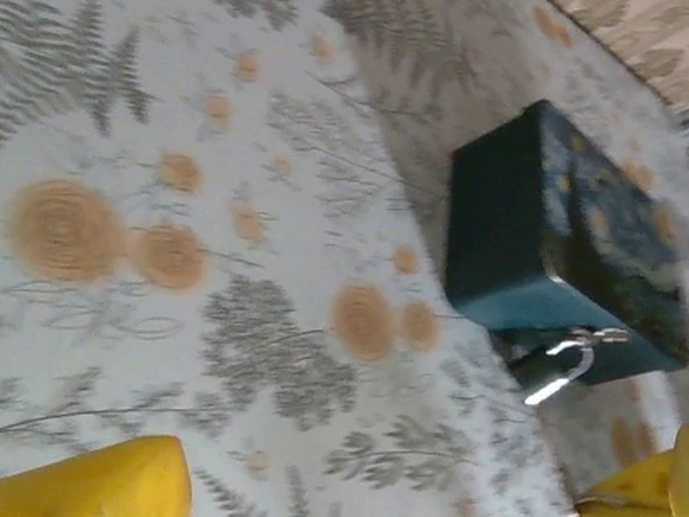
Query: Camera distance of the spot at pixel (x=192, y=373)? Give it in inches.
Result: Close to 10.6 inches.
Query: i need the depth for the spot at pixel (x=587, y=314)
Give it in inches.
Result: It's about 14.5 inches away.
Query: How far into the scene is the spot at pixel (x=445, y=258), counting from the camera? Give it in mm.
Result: It's roughly 401 millimeters from the lens.
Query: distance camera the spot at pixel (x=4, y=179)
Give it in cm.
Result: It's roughly 24.6 centimeters from the lens.
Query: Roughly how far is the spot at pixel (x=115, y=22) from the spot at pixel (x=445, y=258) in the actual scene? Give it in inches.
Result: 8.7 inches or so.
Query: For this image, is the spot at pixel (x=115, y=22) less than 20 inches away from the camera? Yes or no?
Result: Yes.
